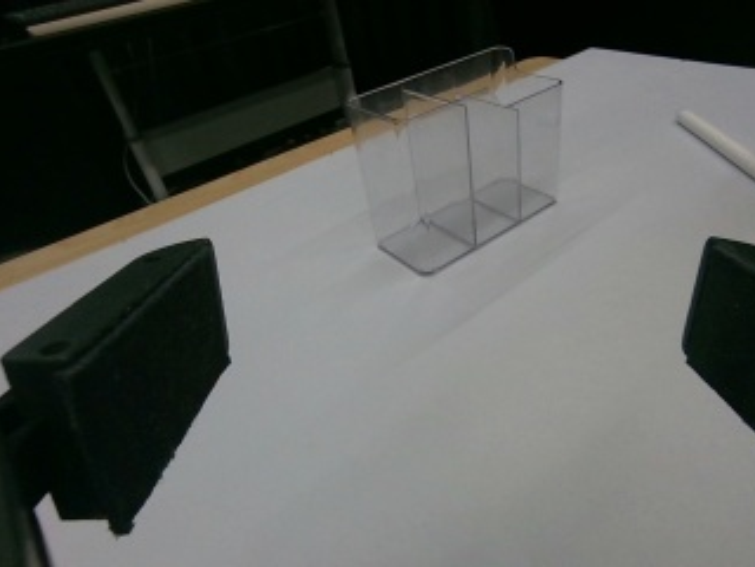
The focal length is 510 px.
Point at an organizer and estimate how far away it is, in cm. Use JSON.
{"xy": [456, 154], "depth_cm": 29.4}
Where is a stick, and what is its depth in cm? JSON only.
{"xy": [732, 154], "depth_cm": 37.7}
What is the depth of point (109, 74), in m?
1.413
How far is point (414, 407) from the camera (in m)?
0.239
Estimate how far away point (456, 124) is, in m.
0.284
